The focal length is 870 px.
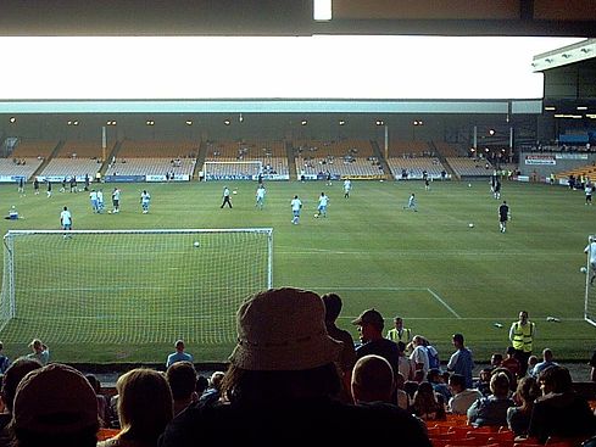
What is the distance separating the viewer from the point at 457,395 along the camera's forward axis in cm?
1021

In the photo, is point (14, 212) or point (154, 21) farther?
point (14, 212)

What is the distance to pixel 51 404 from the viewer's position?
2.80 meters

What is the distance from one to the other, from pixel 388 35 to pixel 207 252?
22795mm

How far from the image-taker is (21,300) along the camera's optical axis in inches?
865

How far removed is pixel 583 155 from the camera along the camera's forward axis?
79002 mm

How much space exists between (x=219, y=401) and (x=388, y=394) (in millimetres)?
2290

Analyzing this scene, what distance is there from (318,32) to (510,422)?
12.3ft

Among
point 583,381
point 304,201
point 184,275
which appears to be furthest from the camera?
point 304,201

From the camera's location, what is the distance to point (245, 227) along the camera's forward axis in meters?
37.6

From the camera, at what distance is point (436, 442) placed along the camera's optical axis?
232 inches

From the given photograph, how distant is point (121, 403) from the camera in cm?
387

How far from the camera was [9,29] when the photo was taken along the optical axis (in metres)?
6.55

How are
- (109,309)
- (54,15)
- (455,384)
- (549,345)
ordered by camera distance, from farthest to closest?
1. (109,309)
2. (549,345)
3. (455,384)
4. (54,15)

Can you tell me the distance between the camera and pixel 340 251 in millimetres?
30591

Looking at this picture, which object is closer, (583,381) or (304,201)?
(583,381)

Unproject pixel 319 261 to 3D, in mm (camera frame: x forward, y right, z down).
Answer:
(28399, 715, 1231)

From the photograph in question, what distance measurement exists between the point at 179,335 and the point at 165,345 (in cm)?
87

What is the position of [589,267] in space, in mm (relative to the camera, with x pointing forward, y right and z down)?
(21086, 7078, 1066)

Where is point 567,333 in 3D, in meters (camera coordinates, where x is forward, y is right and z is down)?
(18.64, 5.78, 2.35)

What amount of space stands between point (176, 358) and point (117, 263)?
1498cm

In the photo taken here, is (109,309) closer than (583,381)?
No

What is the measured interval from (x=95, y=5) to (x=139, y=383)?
132 inches
